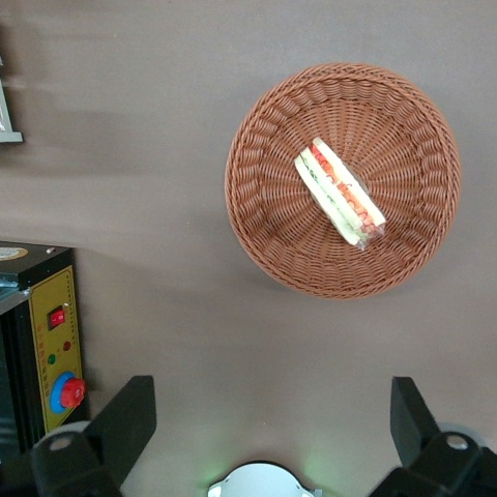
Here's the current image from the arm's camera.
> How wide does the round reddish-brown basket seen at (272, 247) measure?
Close to 29.1 cm.
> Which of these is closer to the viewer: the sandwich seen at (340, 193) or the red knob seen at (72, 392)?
The sandwich is closer.
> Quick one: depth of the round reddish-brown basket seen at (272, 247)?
About 55.2 cm.
